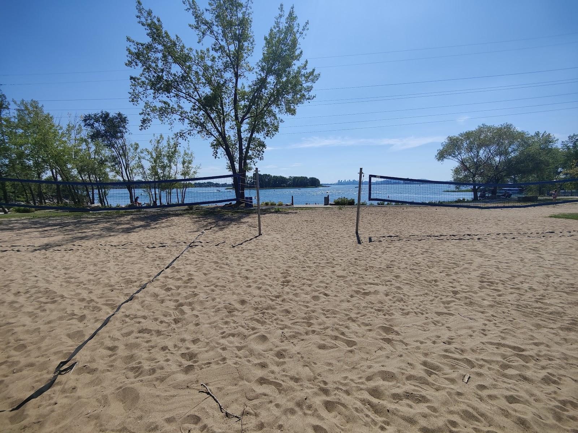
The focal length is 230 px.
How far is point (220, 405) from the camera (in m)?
1.859
